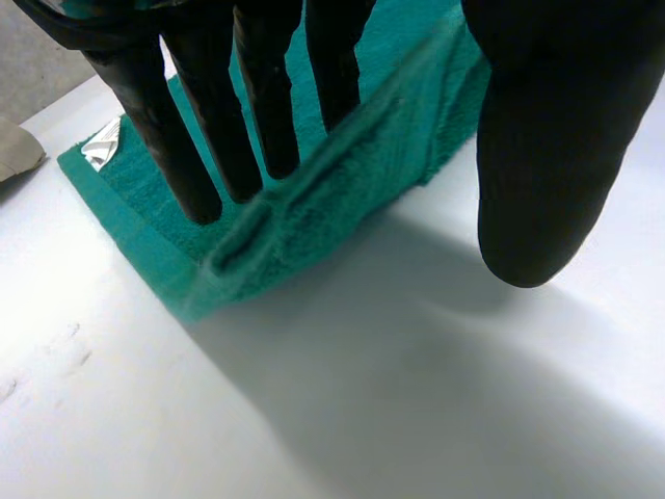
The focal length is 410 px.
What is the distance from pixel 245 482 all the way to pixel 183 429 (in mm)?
30

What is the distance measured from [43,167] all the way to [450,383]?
0.405 m

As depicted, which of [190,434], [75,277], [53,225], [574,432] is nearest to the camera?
[574,432]

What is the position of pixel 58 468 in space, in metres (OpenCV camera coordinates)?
(-0.096, 0.075, 0.141)

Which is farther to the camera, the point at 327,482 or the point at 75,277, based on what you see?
the point at 75,277

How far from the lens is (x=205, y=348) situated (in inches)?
5.99

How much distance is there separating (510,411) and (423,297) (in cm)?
4.4

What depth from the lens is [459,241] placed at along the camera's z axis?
0.152 meters

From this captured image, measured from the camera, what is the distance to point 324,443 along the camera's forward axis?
0.392 ft

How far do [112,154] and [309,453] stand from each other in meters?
0.273

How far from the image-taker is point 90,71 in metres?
0.611

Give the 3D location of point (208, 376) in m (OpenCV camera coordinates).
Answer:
(-0.044, 0.044, 0.143)

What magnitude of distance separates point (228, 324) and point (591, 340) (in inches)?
4.79

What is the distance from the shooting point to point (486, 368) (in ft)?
0.401

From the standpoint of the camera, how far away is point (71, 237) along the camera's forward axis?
252 millimetres

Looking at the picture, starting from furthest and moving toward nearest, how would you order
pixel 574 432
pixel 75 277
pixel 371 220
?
1. pixel 75 277
2. pixel 371 220
3. pixel 574 432

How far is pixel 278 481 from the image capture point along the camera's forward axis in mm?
116

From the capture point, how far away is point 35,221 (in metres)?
0.293

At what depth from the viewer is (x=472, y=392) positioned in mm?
119

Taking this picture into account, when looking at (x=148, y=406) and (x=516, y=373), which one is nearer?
(x=516, y=373)

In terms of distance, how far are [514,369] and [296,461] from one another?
7.0cm

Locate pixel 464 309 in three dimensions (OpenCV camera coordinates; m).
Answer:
(0.044, 0.019, 0.136)
